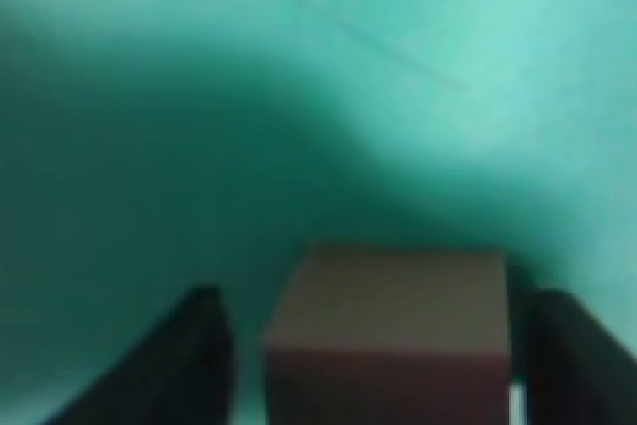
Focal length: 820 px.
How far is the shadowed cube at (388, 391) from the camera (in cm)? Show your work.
Actual size ≈ 2.9 cm
Edge pixels: (267, 391), (508, 391)
Size in the image = 508 − 267 = 241 px
Depth = focal length × actual size / size in the image = 820 × 2.9 / 241 = 9.9 cm
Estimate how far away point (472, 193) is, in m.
0.123
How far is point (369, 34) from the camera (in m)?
0.120
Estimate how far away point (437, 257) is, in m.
0.122
